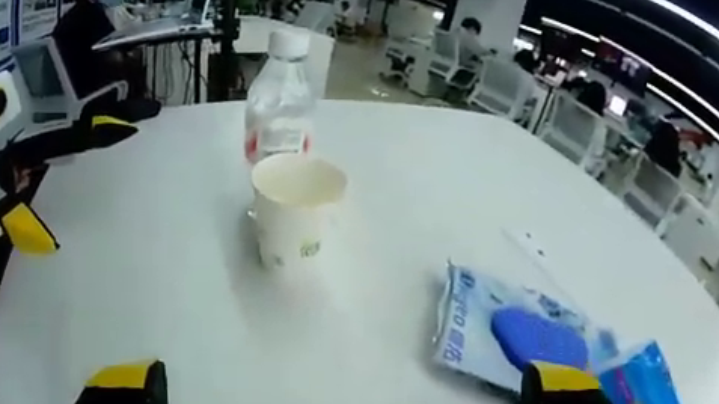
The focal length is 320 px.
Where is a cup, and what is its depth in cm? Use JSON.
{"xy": [300, 189], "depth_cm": 26.6}
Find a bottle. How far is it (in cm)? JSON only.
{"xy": [281, 103], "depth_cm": 23.5}
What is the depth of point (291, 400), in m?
0.183
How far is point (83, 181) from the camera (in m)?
0.306
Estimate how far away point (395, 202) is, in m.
0.385
